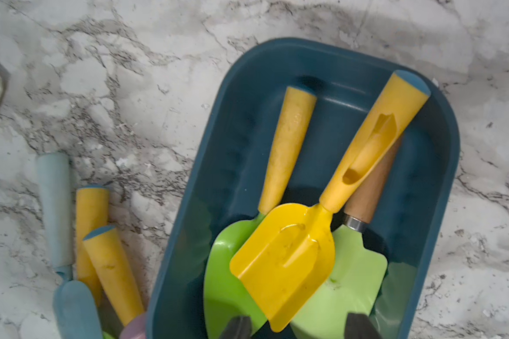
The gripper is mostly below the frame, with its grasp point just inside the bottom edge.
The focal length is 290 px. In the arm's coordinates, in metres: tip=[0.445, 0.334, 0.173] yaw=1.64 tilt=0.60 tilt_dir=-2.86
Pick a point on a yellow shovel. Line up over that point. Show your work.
Yellow shovel: at (284, 261)
Spot straight below the gripper: (316, 265)
Offset right in the image ~ -0.024 m
Offset up in the image ~ 0.002 m
Image right, in the arm's axes = (cos(yaw), sin(yaw)) = (cos(1.64), sin(1.64)) = (-0.069, 0.998)
Image up, in the arm's axes = (-sin(yaw), cos(yaw)) = (-0.998, -0.069)
Move = offset right * image right + offset up * image up = -0.024 * (-0.069, 0.998) + 0.002 * (-0.998, -0.069) = (0.000, -0.024) m
New position = tip + move = (0.445, 0.334) + (0.000, -0.024) = (0.445, 0.310) m
Length of the move = sqrt(0.000**2 + (-0.024)**2) = 0.024 m
Lined up already (within 0.02 m)? 0.024 >= 0.02, so no
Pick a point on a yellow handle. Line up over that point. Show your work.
Yellow handle: at (406, 93)
Spot straight below the gripper: (316, 265)
Offset right in the image ~ 0.057 m
Offset up in the image ~ 0.103 m
Image right, in the arm's axes = (cos(yaw), sin(yaw)) = (cos(1.64), sin(1.64)) = (-0.069, 0.998)
Image up, in the arm's axes = (-sin(yaw), cos(yaw)) = (-0.998, -0.069)
Move = offset right * image right + offset up * image up = 0.057 * (-0.069, 0.998) + 0.103 * (-0.998, -0.069) = (-0.107, 0.050) m
New position = tip + move = (0.445, 0.334) + (-0.107, 0.050) = (0.338, 0.384) m
Length of the move = sqrt((-0.107)**2 + 0.050**2) = 0.118 m
Lined up already (within 0.02 m)? 0.118 >= 0.02, so no
